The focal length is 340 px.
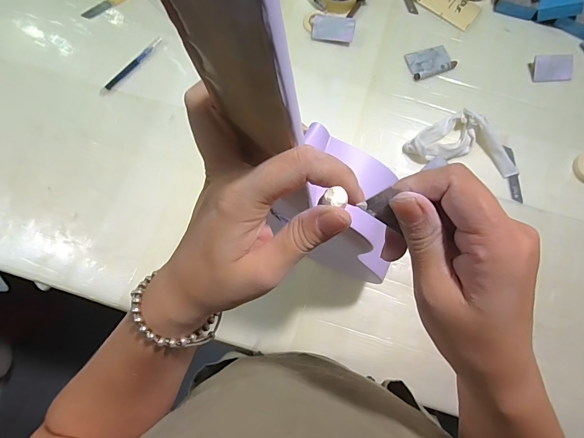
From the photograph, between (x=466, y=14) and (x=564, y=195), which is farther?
(x=466, y=14)

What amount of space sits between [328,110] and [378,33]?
0.591 feet

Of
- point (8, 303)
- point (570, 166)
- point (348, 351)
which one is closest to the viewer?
point (348, 351)

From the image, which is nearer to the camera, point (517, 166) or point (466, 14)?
point (517, 166)

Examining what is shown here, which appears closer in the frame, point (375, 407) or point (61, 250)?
point (375, 407)

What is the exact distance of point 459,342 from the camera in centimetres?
15.4

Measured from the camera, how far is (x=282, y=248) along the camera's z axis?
0.552ft

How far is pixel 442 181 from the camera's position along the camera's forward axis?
0.484 ft

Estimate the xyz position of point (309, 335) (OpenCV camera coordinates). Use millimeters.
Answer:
(27, 166, 486)

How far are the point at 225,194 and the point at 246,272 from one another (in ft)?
0.126

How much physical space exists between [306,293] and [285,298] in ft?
0.103

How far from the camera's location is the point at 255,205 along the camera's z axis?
16.1 cm

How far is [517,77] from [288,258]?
63.0cm

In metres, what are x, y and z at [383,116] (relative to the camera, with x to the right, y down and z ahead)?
(0.158, -0.174, 0.569)

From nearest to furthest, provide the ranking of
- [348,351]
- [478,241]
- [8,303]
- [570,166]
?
[478,241] → [348,351] → [570,166] → [8,303]

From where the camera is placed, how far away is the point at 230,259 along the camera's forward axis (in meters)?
0.167

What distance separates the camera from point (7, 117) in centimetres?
60.9

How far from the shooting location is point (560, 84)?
56.2 centimetres

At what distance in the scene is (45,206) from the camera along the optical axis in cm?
55.6

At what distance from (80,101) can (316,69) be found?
392mm

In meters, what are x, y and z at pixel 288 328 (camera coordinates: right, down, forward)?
(-0.003, 0.157, 0.491)

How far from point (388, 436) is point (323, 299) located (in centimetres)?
29.2

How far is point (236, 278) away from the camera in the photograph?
0.169m
